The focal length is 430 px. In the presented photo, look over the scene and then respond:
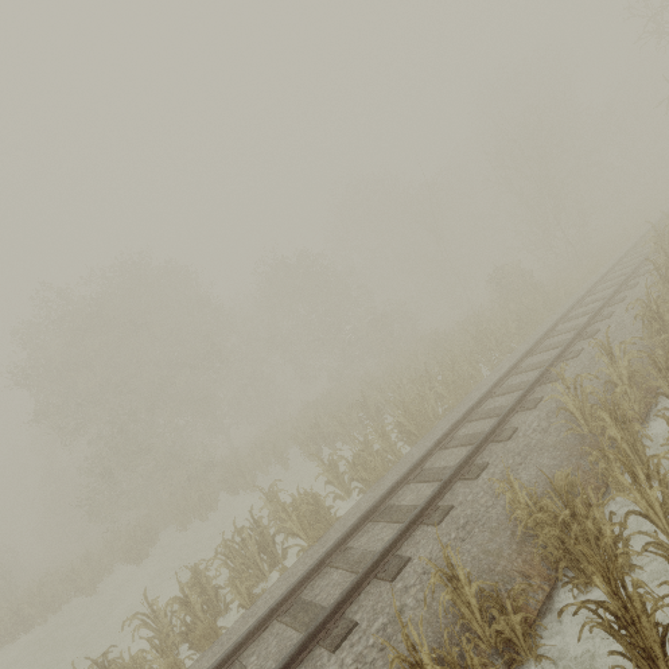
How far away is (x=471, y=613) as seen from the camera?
4522 millimetres

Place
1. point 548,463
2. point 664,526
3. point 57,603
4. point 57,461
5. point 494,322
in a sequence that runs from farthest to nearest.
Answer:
1. point 57,461
2. point 57,603
3. point 494,322
4. point 548,463
5. point 664,526

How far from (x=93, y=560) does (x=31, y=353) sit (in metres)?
11.9

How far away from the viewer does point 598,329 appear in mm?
11120

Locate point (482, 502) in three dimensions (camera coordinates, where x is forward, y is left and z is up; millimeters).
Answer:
(6747, -2469, -2802)

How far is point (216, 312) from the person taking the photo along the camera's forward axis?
105 ft

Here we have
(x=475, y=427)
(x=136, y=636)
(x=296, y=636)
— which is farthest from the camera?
(x=136, y=636)

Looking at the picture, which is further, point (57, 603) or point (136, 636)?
point (57, 603)

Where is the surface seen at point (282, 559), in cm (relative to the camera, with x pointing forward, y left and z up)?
(1081, 132, -582)

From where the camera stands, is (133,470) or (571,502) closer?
(571,502)

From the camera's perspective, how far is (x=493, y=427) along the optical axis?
8623mm

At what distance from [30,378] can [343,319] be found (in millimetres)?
20422

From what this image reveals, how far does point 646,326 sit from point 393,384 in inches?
391

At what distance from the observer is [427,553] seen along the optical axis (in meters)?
6.20

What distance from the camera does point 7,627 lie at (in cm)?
2035

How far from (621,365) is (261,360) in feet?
96.3

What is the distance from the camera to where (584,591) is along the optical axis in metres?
4.86

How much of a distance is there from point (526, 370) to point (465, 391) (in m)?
3.23

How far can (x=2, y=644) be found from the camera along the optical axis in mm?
20020

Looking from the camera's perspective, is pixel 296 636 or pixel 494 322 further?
pixel 494 322
